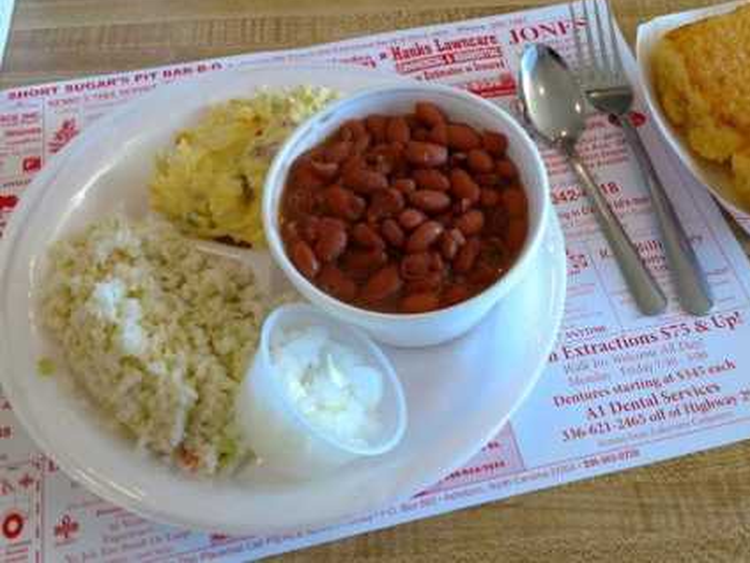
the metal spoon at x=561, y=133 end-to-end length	14.4 centimetres
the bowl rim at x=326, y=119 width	11.7 centimetres
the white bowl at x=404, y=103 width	11.2 centimetres
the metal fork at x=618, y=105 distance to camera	58.9 centimetres
